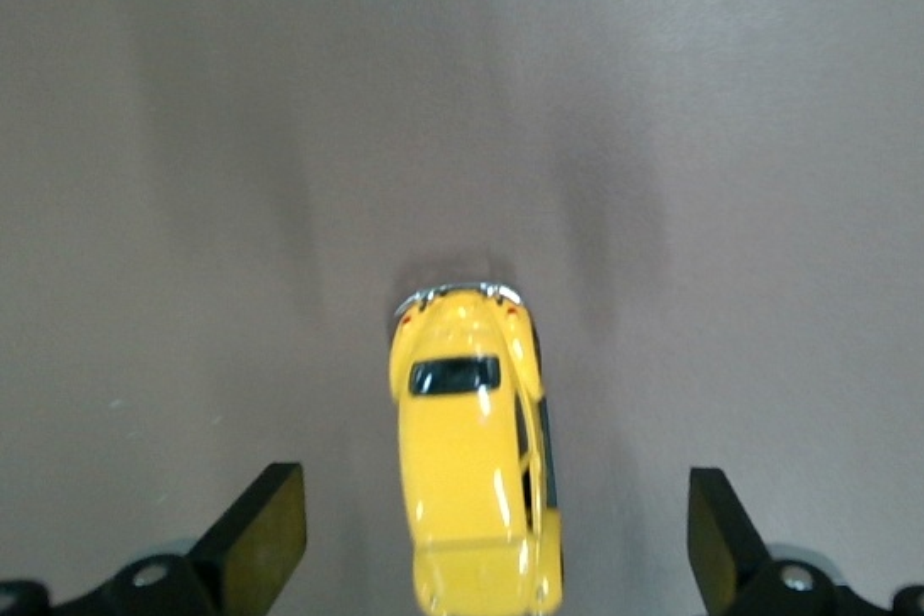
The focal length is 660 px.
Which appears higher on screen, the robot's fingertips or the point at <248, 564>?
In the image, the robot's fingertips appear higher than the point at <248, 564>.

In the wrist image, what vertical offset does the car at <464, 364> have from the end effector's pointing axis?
Go 0.9 in up.

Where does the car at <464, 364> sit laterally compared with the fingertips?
About 0.5 in to the left.

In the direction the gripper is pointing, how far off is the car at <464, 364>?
Close to 0.9 in.

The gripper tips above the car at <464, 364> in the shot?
No.

